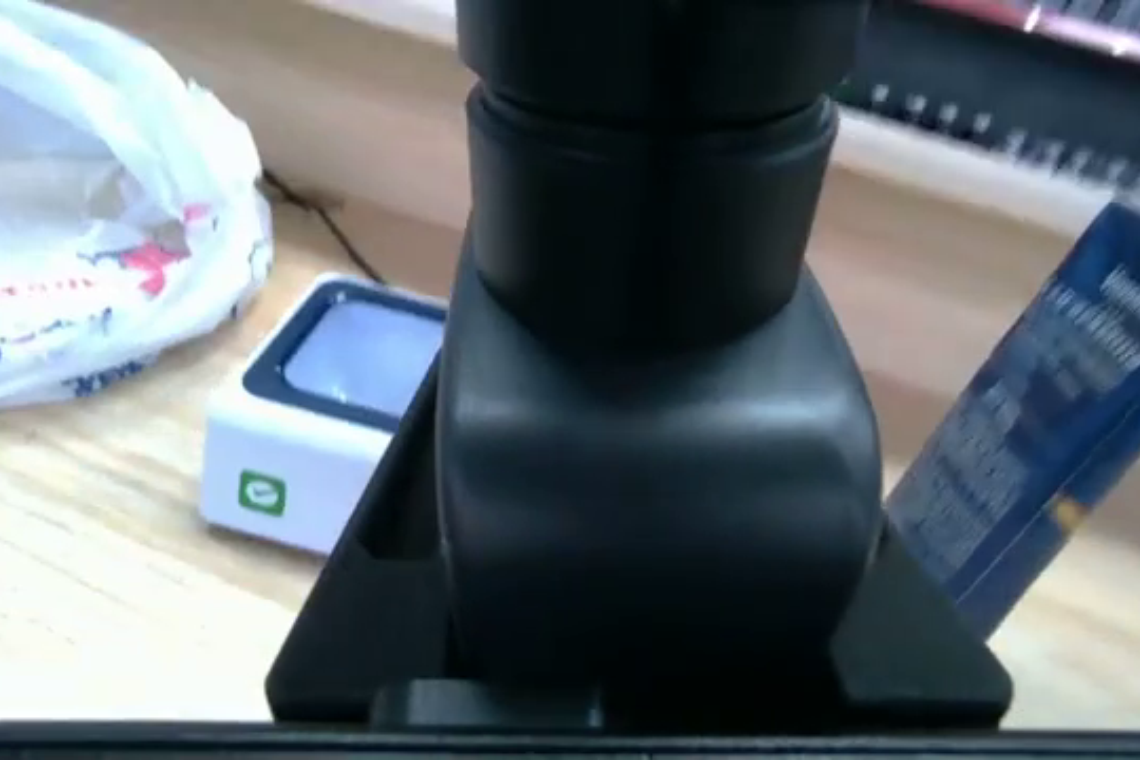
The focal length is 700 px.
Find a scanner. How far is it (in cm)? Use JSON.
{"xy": [330, 412], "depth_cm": 26.1}
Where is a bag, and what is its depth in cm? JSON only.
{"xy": [45, 254], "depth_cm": 41.3}
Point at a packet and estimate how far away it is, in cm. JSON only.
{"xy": [1058, 444], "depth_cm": 21.5}
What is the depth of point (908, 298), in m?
0.51
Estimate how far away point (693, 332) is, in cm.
6.1
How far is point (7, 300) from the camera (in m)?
0.37
